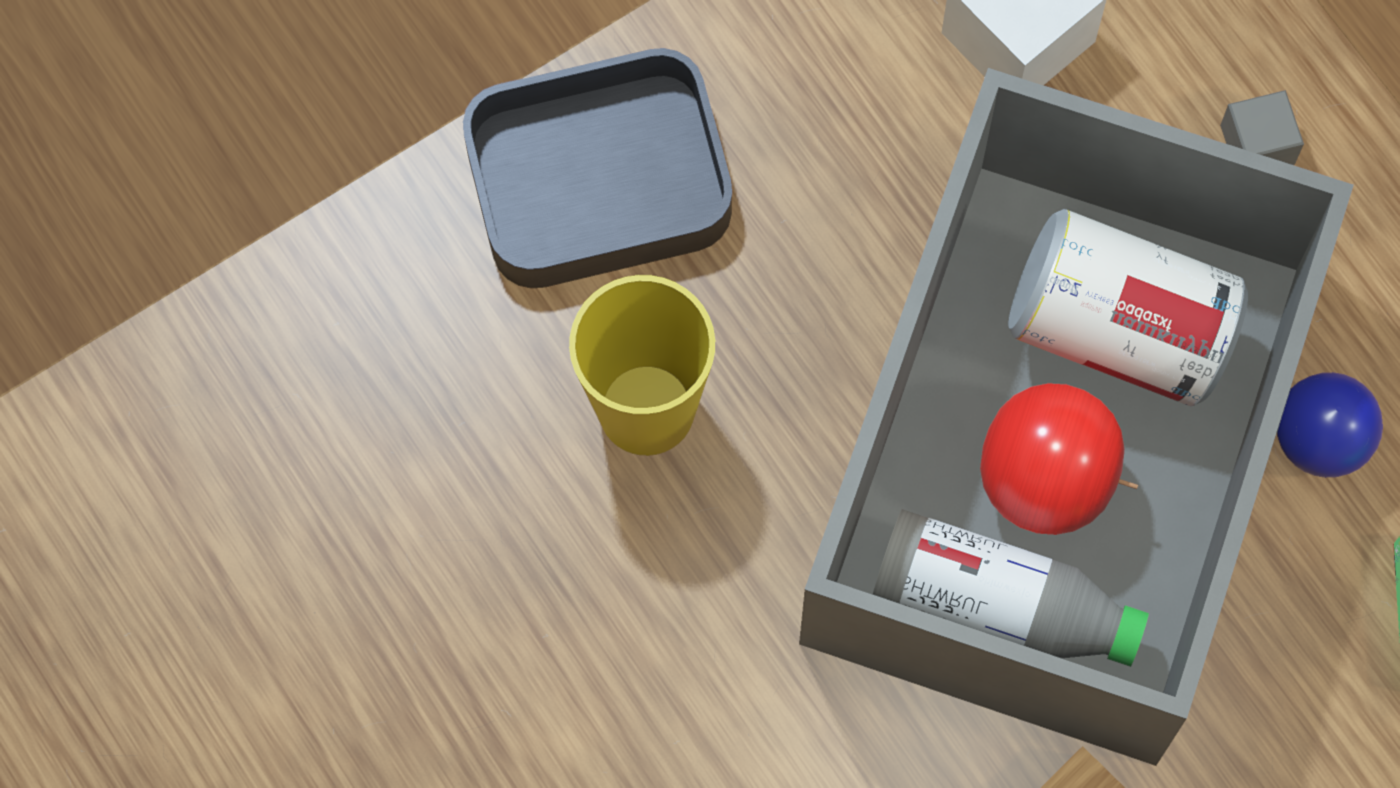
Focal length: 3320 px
Give the depth of the bottle located at x=1004, y=592 relative to the camera.
Answer:
1.73 m
Depth reading at the can located at x=1128, y=308?
Answer:
1.74 m
Tell me if the ball located at x=1330, y=425 is nearer to the camera than 0.7 m. Reply YES or NO.
Answer:
NO
